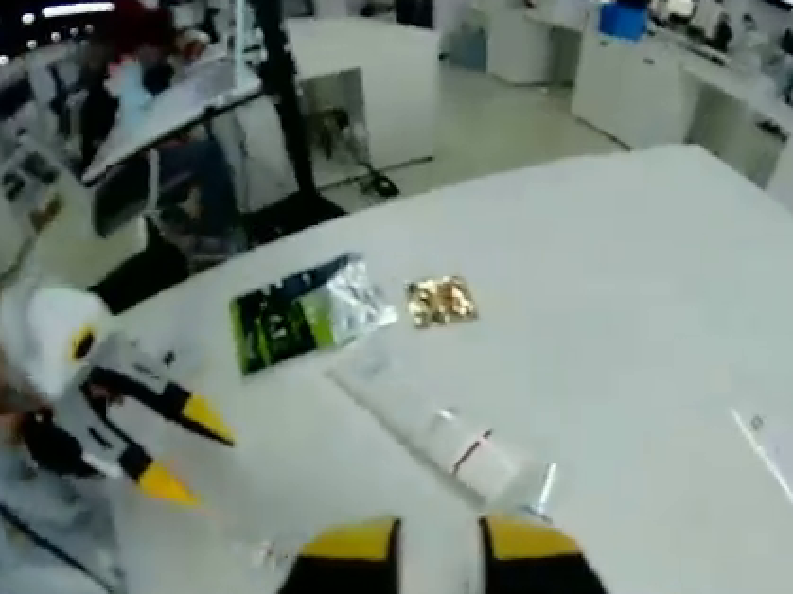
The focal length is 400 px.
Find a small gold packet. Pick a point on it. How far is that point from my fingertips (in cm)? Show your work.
Where the fingertips would meet: at (475, 505), depth ≈ 12.8 cm
Small gold packet: at (441, 299), depth ≈ 40.5 cm
Ahead = object depth - fingertip depth = 40.5 - 12.8 = 27.7 cm
Right of the fingertips ≈ -1.1 cm
Down from the fingertips ≈ -10.1 cm
Distance = √(ahead² + right² + down²) = √(27.7² + (-1.1)² + (-10.1)²) = 29.5 cm
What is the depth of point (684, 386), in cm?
33.7
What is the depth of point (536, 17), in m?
2.38
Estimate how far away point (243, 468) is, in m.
0.29
